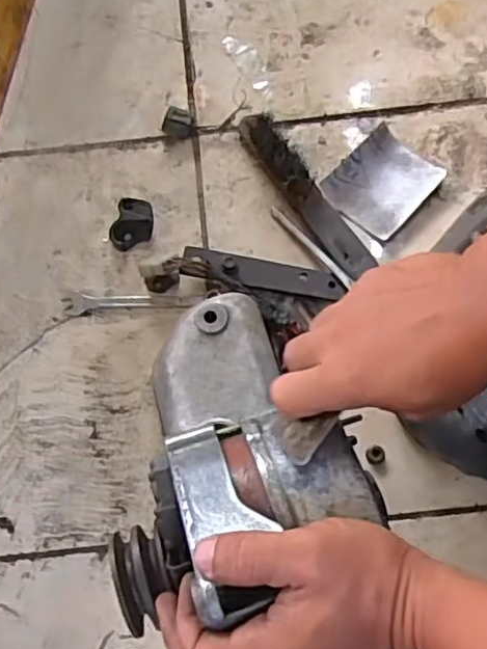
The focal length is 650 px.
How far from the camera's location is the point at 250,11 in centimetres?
73.2

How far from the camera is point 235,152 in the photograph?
68.0cm

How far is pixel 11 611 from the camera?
1.795 feet

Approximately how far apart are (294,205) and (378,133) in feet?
0.398

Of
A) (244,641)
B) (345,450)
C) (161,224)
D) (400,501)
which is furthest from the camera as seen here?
(161,224)

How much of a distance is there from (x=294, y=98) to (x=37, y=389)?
1.319 ft

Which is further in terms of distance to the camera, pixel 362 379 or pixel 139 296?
pixel 139 296

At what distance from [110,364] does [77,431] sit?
67 millimetres

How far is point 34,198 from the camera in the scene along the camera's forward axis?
26.16 inches

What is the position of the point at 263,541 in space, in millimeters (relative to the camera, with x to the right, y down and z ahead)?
(9, 100, 302)

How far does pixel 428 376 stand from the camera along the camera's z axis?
0.312m

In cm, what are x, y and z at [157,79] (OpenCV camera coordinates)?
(-9.4, -26.8, 70.1)

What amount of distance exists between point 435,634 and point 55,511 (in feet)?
1.251

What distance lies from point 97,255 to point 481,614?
0.485 meters

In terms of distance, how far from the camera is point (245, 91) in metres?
0.695

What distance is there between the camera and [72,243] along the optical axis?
65.0 cm

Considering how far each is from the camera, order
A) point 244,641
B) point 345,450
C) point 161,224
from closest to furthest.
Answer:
point 244,641 → point 345,450 → point 161,224

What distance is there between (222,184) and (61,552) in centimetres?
38.3

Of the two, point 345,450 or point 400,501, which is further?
point 400,501

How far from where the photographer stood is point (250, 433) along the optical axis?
0.392m

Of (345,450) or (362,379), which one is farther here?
(345,450)

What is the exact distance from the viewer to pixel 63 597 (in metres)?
0.551

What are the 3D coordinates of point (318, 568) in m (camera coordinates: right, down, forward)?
(0.033, 0.109, 0.292)
